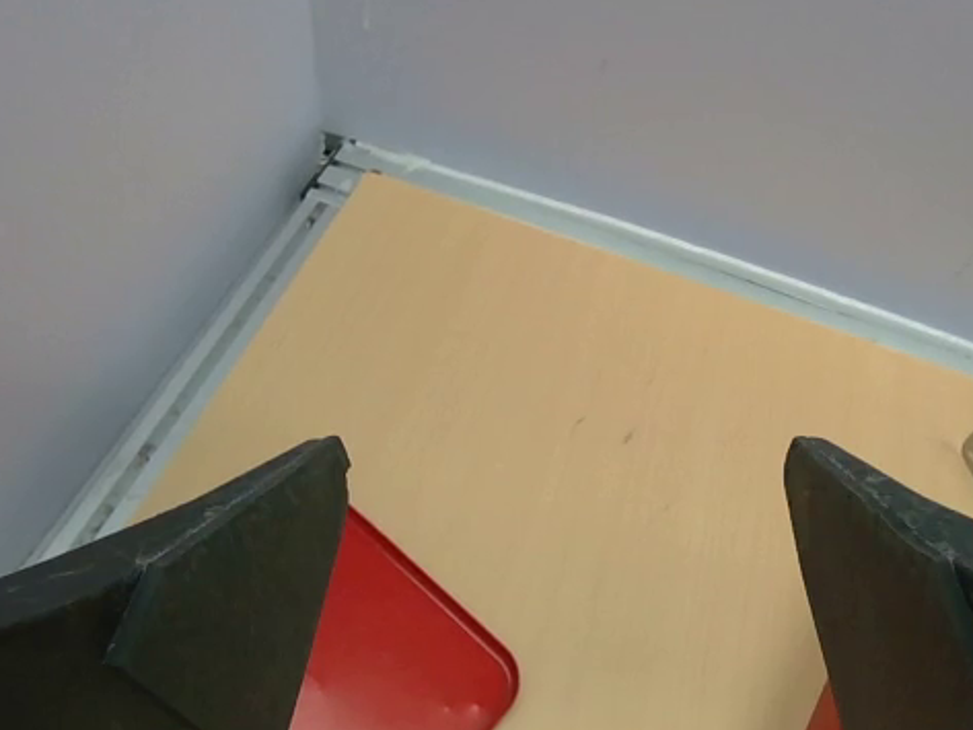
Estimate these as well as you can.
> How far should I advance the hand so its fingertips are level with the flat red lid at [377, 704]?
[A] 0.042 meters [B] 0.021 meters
A
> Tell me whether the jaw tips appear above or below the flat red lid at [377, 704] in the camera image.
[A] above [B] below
A
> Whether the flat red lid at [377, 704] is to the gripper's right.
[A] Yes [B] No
B
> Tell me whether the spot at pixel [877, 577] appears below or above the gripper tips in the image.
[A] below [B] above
A
